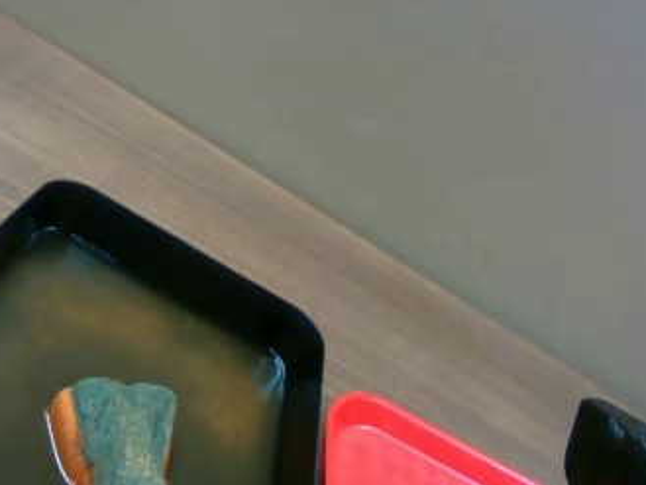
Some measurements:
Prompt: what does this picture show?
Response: a wooden surface seen at a tilt, with a black tray that has a green-and-orange sponge in it, part of a red tray beside it, a dark object at the right edge, and a plain grey area beyond.

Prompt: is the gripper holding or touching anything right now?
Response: it doesn't look like it's holding anything that can be seen here.

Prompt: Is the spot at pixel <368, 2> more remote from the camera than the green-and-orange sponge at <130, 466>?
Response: Yes

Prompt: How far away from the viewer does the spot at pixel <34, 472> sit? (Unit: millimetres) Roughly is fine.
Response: 251

